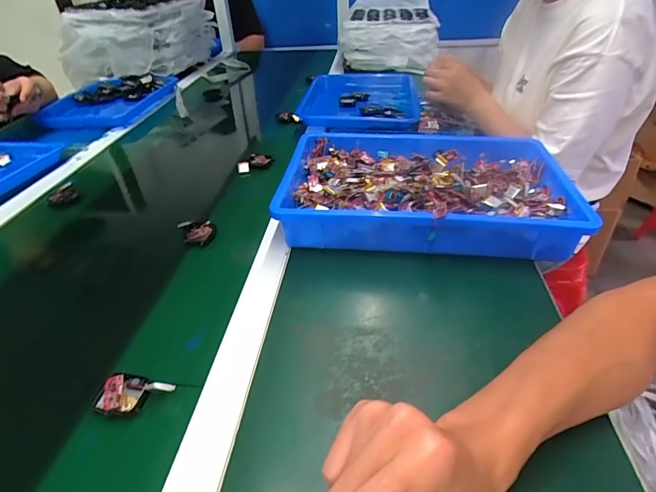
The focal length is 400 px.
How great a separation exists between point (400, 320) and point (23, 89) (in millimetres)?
935

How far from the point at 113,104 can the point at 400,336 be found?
0.994 m

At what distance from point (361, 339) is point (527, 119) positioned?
607 millimetres

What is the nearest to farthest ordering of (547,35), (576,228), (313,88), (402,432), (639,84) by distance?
(402,432) → (576,228) → (639,84) → (547,35) → (313,88)

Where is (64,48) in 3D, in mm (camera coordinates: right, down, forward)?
(-794, -592, 1199)

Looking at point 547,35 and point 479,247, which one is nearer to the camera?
point 479,247

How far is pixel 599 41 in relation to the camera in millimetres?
600

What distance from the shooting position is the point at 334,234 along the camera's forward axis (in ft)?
1.579

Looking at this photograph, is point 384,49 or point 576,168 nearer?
point 576,168

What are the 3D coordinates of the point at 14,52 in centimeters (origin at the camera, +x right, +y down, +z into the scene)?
(-141.8, -87.4, 180.2)

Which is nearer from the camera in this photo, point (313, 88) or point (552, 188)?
point (552, 188)

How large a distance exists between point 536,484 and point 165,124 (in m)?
1.240

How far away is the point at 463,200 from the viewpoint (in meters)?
0.491

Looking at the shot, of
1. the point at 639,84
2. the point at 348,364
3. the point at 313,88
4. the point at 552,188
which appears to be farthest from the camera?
the point at 313,88

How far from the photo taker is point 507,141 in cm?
60.0

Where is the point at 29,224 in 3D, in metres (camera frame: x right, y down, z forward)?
(-0.766, -0.056, 1.023)

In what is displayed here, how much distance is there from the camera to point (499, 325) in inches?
15.93

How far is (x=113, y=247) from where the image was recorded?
7.116 feet

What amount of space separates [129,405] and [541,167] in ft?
1.893

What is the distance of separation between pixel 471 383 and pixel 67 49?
1410 mm

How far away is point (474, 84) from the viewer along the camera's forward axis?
76.5 centimetres

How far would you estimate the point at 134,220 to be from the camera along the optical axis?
212.8cm

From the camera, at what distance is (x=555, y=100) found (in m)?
0.669
